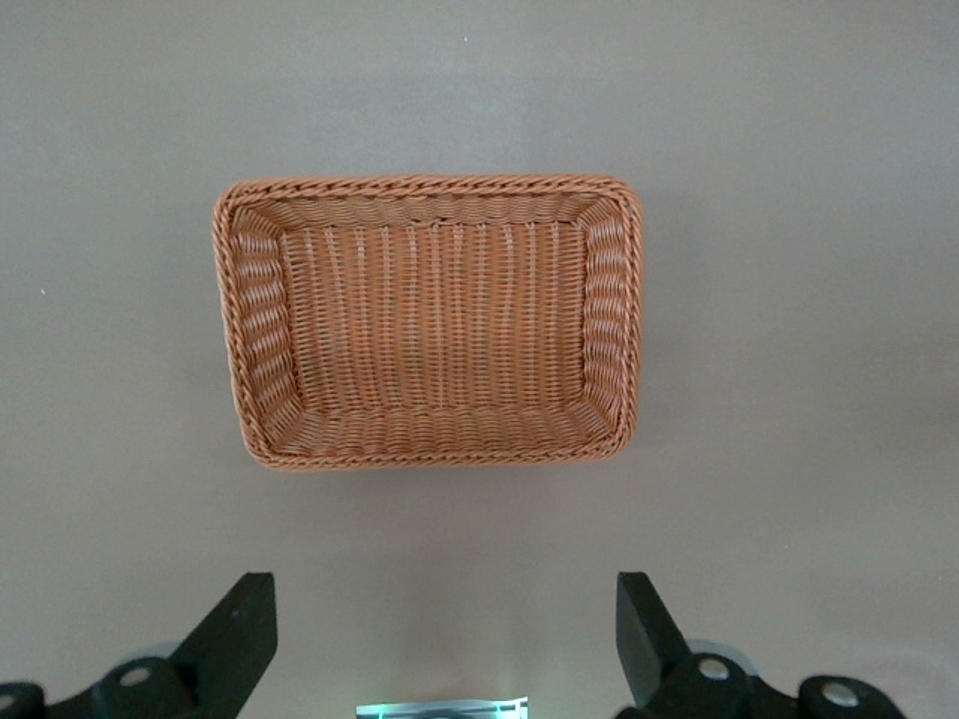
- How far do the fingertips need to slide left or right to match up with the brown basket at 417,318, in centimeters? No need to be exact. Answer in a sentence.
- I need to move sideways to line up with the brown basket at 417,318, and the move is 5 centimeters to the left.
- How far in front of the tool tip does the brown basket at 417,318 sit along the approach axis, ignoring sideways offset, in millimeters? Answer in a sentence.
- For the fingertips to be even with the brown basket at 417,318, the arm must advance 377 millimeters.
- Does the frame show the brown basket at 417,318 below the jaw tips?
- No.
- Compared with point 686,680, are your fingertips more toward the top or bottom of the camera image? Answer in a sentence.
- The fingertips are closer to the top edge than point 686,680.
